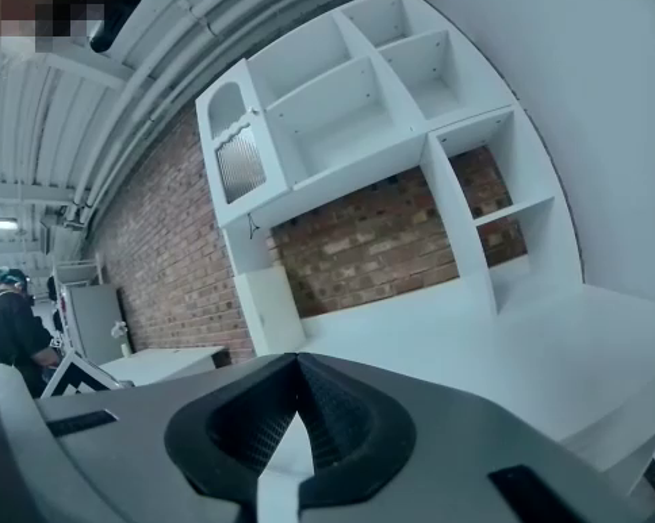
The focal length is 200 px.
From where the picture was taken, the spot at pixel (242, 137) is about 23 inches away.
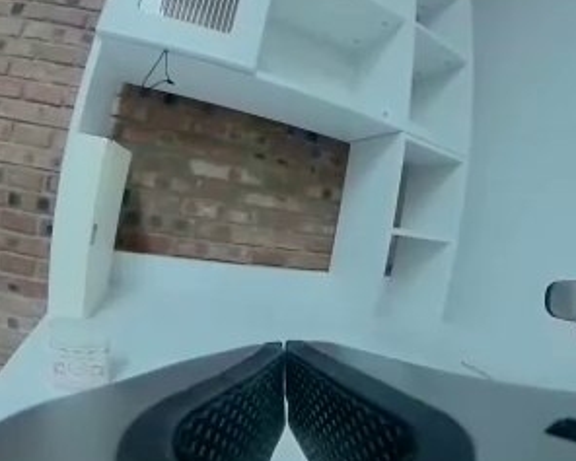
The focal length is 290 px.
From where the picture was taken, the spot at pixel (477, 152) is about 43 inches away.
